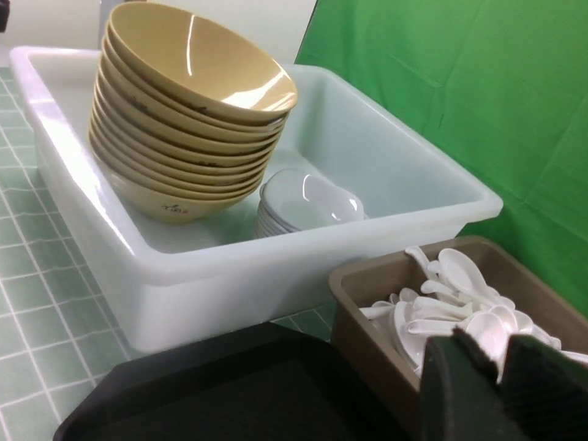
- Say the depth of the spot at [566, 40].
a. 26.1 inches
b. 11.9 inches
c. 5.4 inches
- a
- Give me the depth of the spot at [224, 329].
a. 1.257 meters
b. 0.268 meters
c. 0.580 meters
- c
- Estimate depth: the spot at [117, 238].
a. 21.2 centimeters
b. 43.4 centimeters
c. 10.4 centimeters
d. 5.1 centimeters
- b
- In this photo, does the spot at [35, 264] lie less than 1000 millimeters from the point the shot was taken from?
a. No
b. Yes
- b
